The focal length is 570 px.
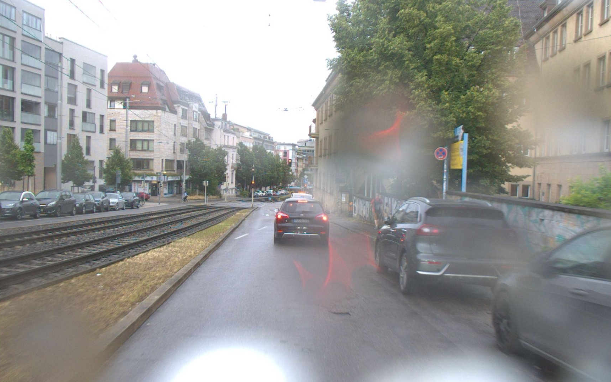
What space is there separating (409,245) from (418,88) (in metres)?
16.1

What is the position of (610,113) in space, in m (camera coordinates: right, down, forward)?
(18.14, -4.38, 34.01)

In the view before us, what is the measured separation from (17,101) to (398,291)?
59005mm

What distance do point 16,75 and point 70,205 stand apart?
1131 inches

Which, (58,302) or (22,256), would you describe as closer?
(58,302)

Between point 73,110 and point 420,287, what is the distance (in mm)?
68321

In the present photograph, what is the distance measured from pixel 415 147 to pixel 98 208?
1136 inches

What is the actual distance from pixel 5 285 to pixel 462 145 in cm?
1699

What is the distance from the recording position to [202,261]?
12.4 metres

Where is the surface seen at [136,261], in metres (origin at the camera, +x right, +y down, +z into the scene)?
(-3.26, 1.30, 11.04)

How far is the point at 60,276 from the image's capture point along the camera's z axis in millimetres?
9554

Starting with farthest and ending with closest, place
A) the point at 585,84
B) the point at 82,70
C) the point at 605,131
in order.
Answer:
the point at 82,70
the point at 585,84
the point at 605,131

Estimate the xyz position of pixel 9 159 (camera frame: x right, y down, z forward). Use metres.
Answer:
(-23.65, -2.38, 45.82)

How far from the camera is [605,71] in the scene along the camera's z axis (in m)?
34.9

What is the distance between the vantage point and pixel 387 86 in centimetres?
2347

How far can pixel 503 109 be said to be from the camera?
80.8 ft

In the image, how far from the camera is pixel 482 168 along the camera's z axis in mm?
25989

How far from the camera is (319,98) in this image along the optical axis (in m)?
69.6

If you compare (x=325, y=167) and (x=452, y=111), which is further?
(x=325, y=167)

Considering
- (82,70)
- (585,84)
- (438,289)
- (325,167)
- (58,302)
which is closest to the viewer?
(58,302)

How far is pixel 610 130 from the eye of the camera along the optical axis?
33.8m

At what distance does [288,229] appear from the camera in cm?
1772

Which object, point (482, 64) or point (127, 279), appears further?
point (482, 64)
